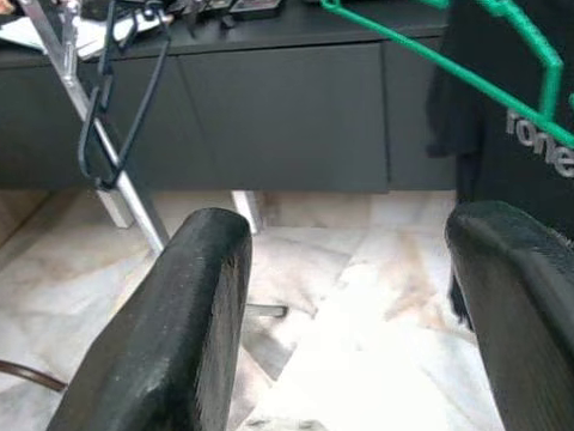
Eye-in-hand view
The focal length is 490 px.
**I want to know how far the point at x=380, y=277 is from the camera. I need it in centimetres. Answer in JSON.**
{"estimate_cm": 110.4}

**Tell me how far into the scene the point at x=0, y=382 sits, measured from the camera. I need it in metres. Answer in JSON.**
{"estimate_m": 1.097}

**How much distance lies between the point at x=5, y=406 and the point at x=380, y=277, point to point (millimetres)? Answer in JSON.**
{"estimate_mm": 826}

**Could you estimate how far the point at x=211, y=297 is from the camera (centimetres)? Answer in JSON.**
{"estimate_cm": 6.8}

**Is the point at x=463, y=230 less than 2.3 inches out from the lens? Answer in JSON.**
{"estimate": false}

